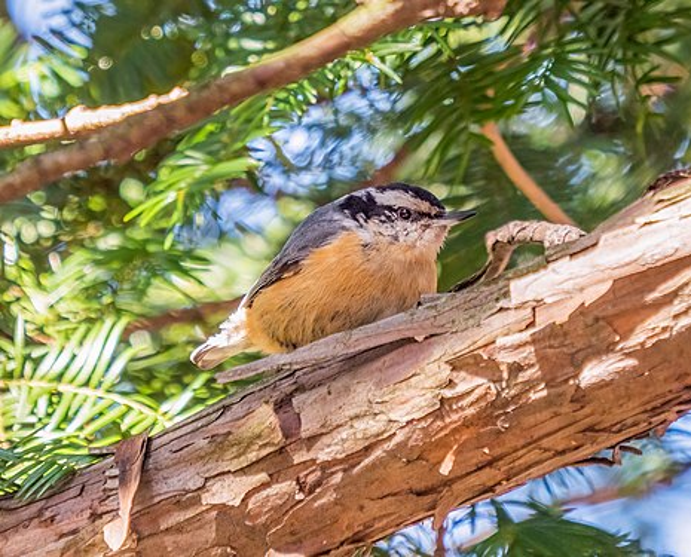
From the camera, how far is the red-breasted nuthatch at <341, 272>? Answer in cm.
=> 62.3 cm or so.
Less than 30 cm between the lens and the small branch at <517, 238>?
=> No.
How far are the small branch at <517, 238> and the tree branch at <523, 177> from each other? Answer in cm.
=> I'd say 14.4 cm.
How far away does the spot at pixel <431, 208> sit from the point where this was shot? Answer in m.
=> Roughly 0.654 m.
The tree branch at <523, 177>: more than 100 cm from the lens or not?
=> No.
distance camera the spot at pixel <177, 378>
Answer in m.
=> The depth is 0.644 m.
